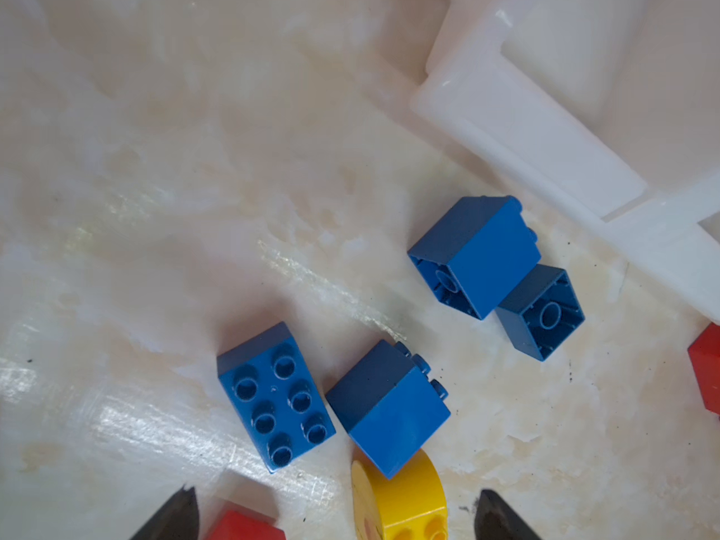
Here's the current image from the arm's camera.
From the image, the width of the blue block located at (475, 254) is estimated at 52 millimetres.
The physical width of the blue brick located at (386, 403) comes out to 42 millimetres.
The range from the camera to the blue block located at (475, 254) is 150 millimetres.
